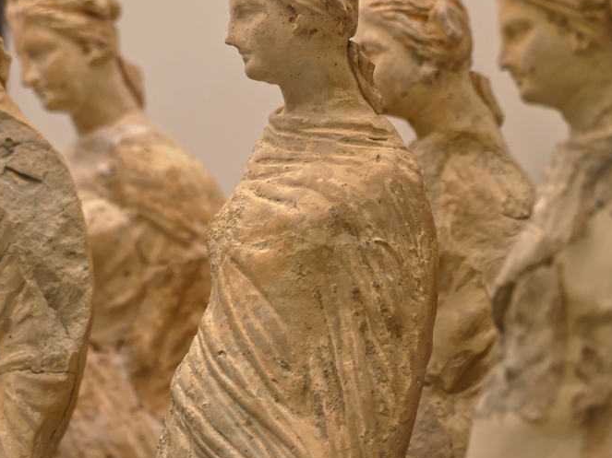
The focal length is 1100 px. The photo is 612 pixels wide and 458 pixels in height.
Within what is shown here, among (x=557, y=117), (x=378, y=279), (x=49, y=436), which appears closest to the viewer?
(x=378, y=279)

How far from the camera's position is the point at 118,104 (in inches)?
158

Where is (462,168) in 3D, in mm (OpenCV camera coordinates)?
(445, -174, 3148)

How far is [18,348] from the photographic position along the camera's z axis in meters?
2.76

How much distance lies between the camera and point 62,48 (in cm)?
395

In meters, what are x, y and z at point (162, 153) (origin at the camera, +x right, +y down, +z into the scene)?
(-0.50, -0.26, 3.82)

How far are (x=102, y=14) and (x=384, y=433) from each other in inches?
93.0

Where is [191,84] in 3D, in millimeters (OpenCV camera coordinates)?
(-488, -618, 4673)

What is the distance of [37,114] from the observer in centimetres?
534

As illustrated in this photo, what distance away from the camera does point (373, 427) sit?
7.16ft

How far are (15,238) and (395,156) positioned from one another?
1.05 m

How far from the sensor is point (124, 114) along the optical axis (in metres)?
4.01

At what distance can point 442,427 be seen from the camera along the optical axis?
9.90ft

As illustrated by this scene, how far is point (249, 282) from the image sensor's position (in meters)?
2.28

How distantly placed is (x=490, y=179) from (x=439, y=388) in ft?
1.99

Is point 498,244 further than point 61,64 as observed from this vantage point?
No

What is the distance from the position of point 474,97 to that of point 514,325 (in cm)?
160

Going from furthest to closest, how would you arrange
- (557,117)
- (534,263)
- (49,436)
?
1. (557,117)
2. (49,436)
3. (534,263)

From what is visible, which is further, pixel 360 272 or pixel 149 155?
pixel 149 155

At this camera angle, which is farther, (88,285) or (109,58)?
(109,58)

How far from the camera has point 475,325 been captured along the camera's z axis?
3052mm

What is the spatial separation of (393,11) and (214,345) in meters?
1.31

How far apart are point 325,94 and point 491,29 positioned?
153cm
